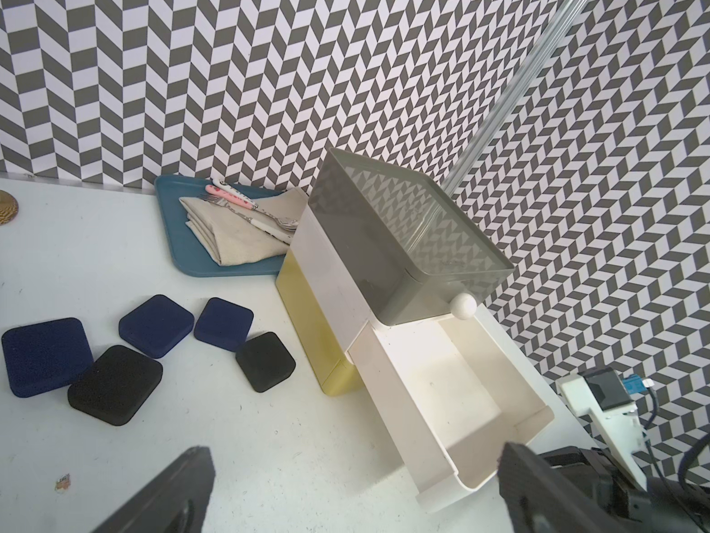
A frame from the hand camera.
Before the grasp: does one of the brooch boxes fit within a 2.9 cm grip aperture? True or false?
False
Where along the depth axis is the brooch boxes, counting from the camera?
29.3 cm
